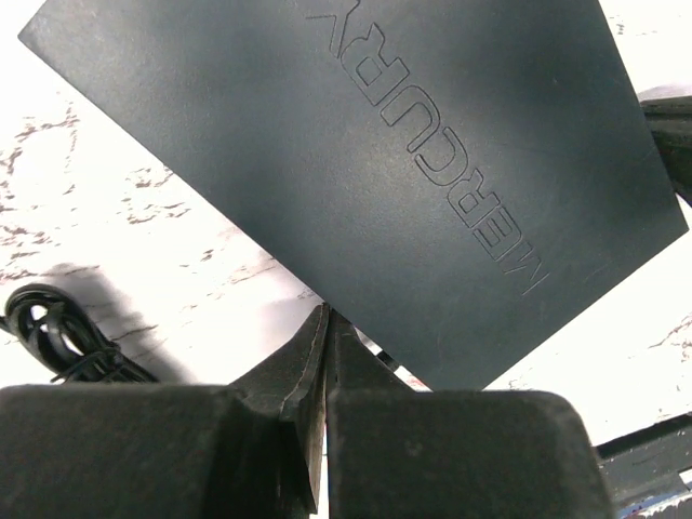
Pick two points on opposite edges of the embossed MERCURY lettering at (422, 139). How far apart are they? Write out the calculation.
Physical size ~ 1.0 cm
Edges: (407, 151), (441, 125)
Size in the image = sqrt((441 - 407)**2 + (151 - 125)**2) = 43 px
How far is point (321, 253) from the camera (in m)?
0.11
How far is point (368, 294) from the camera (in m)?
0.12
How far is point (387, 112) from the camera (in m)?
0.10
